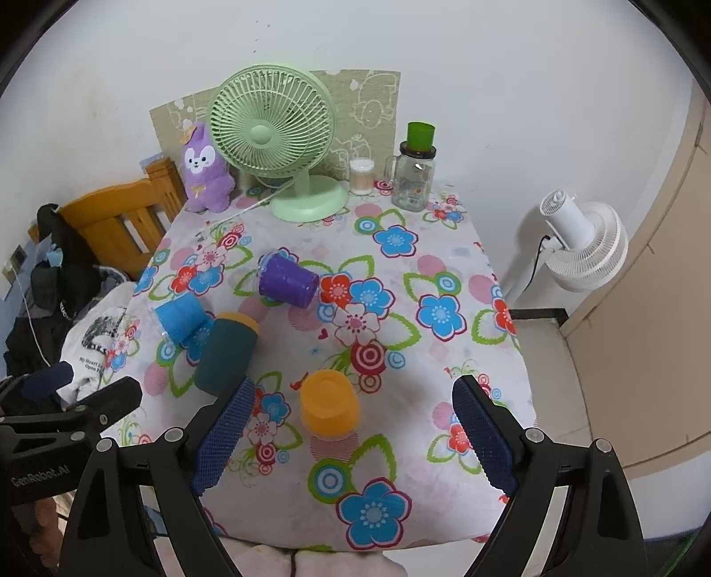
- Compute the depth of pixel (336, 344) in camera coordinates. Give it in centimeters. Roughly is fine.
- About 38 cm from the camera.
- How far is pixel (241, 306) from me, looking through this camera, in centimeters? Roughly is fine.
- Maybe 42 cm.
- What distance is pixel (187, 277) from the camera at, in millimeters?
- Looks like 460 mm.
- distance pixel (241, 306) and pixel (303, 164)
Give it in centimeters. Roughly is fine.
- About 26 cm.
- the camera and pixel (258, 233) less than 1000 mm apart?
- Yep
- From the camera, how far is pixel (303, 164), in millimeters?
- It's 428 mm away.
